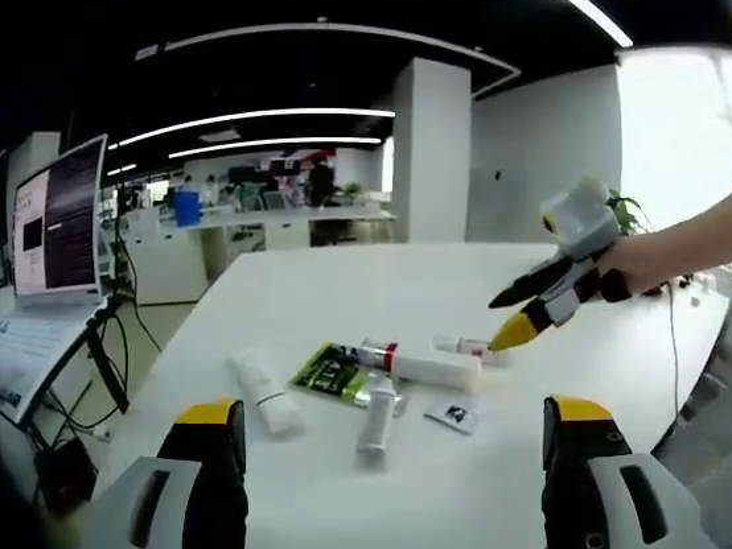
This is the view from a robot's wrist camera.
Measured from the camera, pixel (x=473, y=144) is 334.9 cm away.
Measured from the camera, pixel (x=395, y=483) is 20.8 cm away.
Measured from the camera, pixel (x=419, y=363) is 34.5 cm away.
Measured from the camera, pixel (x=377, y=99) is 393.2 cm away.
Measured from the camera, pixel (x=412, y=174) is 269.6 cm away.
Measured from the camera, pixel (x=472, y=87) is 295.2 cm away.
